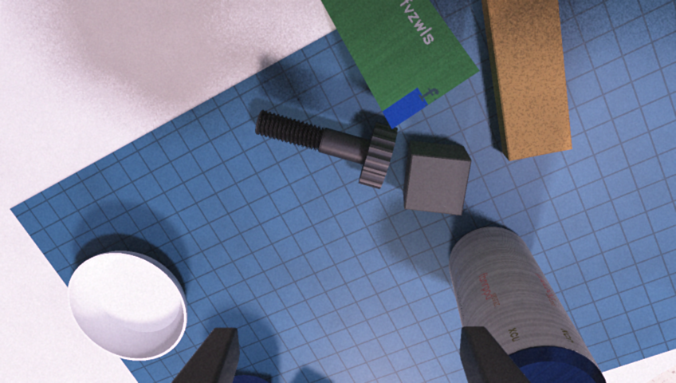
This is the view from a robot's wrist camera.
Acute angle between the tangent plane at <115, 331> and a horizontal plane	49°
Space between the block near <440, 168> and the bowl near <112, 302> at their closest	164 mm
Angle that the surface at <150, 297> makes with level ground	0°
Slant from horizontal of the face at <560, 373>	0°
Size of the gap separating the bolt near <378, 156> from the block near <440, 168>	11 mm
